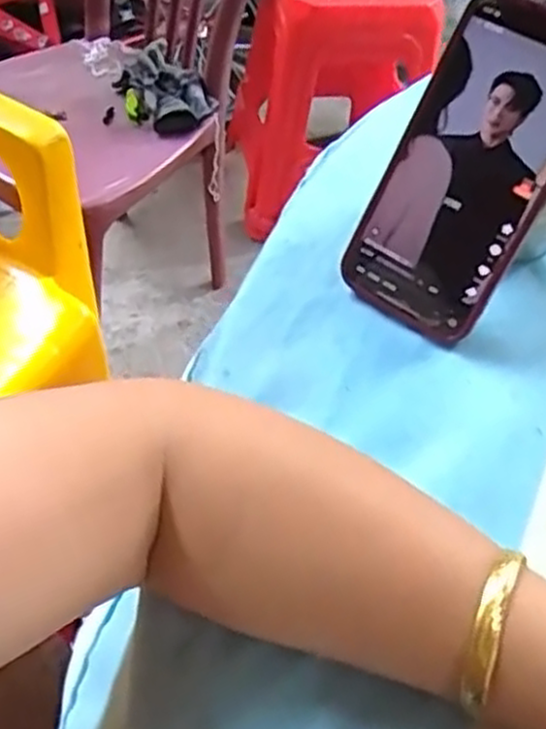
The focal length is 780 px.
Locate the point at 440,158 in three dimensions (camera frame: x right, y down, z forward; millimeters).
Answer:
(83, -102, 380)

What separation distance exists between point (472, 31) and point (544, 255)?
5.54 inches

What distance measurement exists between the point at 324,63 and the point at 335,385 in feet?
4.29

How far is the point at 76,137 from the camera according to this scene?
1.22 metres

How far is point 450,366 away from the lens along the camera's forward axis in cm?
39.1

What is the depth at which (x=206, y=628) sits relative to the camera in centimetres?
30.2

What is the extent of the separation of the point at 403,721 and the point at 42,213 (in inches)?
31.98

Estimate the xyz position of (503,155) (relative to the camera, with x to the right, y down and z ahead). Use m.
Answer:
(0.110, -0.100, 0.367)

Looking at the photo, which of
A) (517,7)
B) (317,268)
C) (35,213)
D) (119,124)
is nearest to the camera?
(517,7)

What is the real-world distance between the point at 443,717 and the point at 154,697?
0.10m

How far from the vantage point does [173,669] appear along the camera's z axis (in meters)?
0.30

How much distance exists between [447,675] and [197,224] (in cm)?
161.8

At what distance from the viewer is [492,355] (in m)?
0.40

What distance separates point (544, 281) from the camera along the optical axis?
0.43m

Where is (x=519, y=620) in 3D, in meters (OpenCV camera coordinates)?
(0.080, 0.083, 0.263)

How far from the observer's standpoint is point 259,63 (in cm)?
171.4

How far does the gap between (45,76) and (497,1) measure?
3.613ft

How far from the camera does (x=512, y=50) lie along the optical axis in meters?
0.35

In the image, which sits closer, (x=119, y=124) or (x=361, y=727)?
(x=361, y=727)

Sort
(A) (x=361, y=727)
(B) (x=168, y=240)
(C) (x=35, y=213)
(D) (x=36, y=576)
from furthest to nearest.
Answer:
(B) (x=168, y=240) → (C) (x=35, y=213) → (A) (x=361, y=727) → (D) (x=36, y=576)

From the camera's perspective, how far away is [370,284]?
16.19 inches

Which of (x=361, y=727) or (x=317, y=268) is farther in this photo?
(x=317, y=268)

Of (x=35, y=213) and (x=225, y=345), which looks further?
(x=35, y=213)
